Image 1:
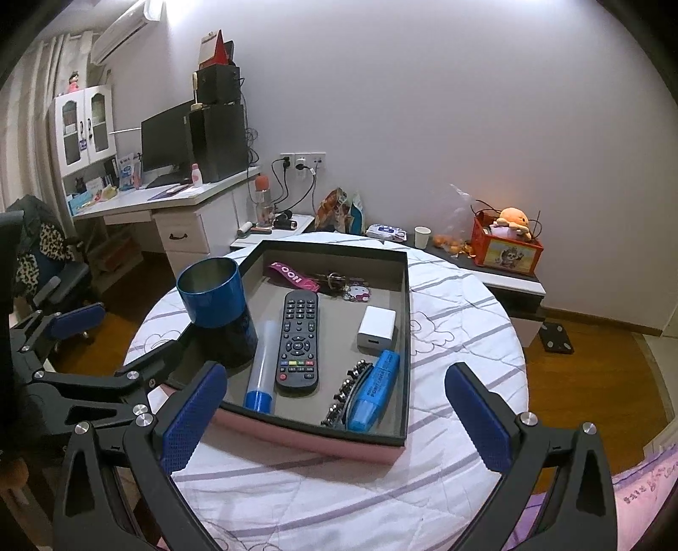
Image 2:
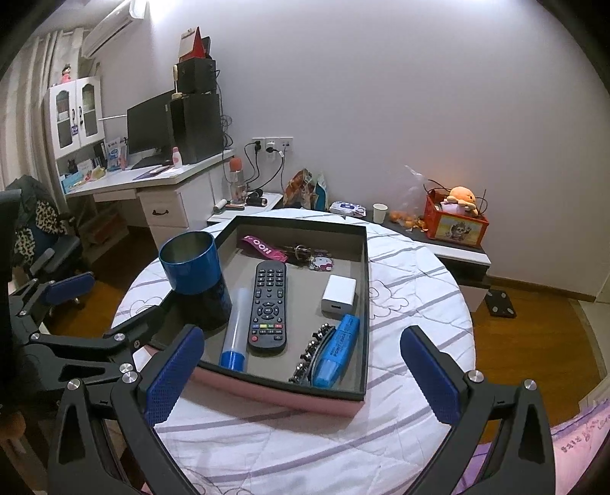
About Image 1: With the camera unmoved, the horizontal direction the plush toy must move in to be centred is left.
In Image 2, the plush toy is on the right.
